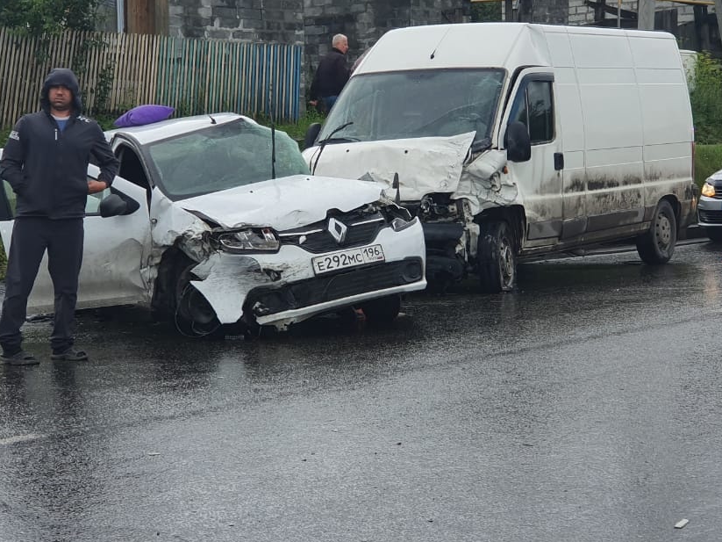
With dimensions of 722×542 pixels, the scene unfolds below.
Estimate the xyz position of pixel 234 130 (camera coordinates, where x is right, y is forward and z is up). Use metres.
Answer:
(-1.01, 10.98, 1.12)

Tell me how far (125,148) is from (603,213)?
4.98 metres

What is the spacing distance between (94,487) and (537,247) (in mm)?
7440

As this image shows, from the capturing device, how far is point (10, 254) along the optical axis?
30.1 feet

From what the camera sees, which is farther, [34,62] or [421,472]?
[34,62]

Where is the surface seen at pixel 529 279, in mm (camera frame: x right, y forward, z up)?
(1660, 13554, -86)

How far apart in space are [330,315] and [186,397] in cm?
341

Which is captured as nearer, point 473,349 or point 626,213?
point 473,349

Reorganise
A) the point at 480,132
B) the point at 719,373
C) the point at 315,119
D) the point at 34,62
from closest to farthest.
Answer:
the point at 719,373, the point at 480,132, the point at 34,62, the point at 315,119

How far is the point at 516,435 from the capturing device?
21.2 ft

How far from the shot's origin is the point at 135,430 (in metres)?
6.71

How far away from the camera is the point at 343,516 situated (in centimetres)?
515

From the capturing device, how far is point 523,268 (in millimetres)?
14918

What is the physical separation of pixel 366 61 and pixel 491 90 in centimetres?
159

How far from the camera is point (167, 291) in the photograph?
10.0m

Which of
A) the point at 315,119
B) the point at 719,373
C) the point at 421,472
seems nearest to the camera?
the point at 421,472

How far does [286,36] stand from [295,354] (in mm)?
18434

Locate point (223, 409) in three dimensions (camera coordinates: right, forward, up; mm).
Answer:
(-718, 7195, -722)

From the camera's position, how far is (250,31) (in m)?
26.3

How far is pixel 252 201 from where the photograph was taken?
32.2 feet

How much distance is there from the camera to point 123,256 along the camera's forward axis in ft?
33.3

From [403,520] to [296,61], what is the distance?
1990cm

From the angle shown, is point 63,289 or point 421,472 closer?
point 421,472
